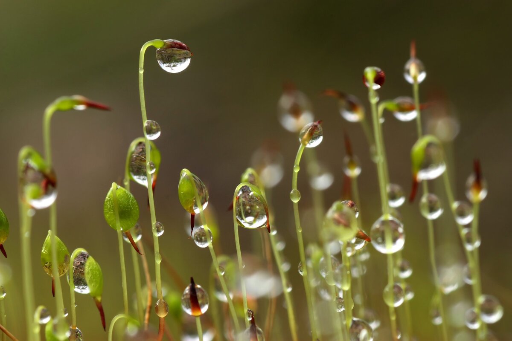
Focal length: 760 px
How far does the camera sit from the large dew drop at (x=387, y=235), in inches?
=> 1.5 in
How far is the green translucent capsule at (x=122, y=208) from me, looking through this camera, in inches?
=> 1.3 in
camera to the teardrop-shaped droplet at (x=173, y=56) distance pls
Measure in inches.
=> 1.4 in
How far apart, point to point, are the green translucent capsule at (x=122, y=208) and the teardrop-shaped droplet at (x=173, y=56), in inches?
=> 0.3 in
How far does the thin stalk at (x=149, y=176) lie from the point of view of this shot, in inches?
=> 1.3 in
